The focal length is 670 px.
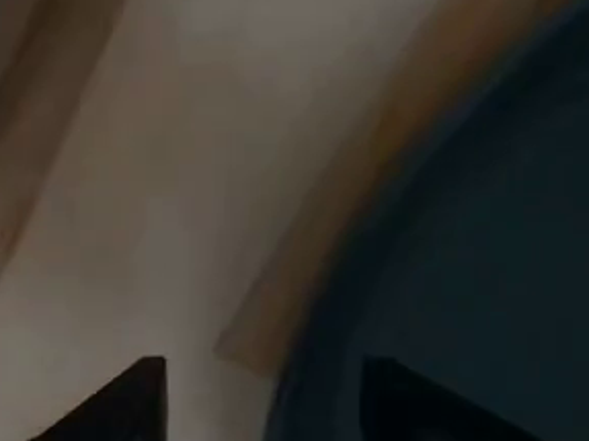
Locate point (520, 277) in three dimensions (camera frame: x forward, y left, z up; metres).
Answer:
(0.139, -0.045, -0.012)

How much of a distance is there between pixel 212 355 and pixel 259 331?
0.034ft

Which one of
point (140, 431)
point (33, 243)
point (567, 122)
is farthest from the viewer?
point (567, 122)

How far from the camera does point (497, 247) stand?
0.135 m

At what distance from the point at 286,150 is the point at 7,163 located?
0.152 ft

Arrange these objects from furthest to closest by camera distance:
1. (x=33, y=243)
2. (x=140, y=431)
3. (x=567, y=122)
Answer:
(x=567, y=122)
(x=33, y=243)
(x=140, y=431)

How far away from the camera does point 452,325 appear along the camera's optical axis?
0.139 meters

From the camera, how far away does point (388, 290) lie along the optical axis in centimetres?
13.2

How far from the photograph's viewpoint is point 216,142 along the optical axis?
11.2 cm

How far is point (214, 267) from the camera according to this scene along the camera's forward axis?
0.397 ft

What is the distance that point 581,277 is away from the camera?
14.3 centimetres

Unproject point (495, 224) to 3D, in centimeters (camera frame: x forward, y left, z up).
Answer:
(13.3, -3.8, -0.1)

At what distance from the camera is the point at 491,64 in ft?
0.396

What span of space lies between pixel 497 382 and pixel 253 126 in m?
0.080

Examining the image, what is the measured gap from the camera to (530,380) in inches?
5.89

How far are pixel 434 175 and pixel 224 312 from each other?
46 mm

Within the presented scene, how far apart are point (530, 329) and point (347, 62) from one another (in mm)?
70

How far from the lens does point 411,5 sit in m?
0.114

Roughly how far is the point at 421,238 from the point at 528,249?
0.077 ft

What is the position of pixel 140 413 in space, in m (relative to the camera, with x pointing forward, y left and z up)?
(0.079, 0.019, -0.024)

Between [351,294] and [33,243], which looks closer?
[33,243]

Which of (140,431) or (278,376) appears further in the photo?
(278,376)
